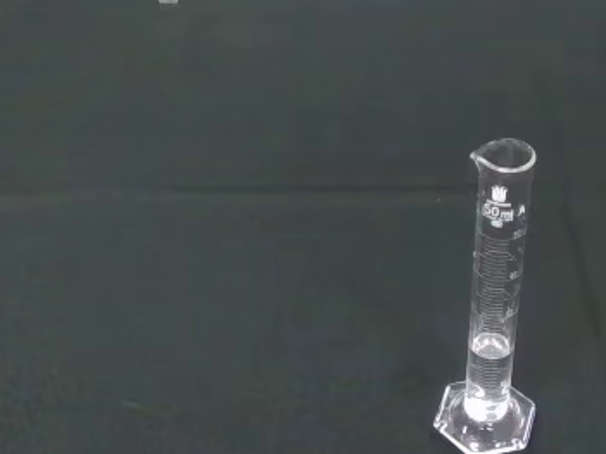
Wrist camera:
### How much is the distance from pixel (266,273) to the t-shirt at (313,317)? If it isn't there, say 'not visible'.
not visible

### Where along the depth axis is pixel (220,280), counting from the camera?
73.2 centimetres

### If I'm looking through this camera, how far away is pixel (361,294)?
71.4 centimetres

